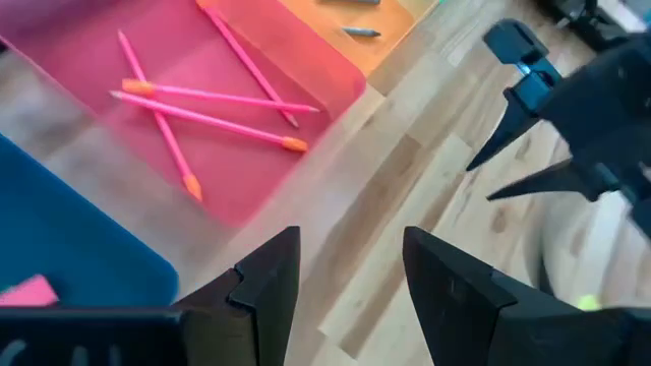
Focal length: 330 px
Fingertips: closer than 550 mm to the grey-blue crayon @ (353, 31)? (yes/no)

yes

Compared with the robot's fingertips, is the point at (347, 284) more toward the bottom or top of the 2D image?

bottom

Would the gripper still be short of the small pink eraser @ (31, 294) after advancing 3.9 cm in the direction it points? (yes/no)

yes

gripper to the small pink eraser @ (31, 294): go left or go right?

left

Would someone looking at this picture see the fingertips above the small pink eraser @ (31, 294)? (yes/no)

yes

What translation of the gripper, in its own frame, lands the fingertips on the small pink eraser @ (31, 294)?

left 215 mm, then down 92 mm, then forward 89 mm

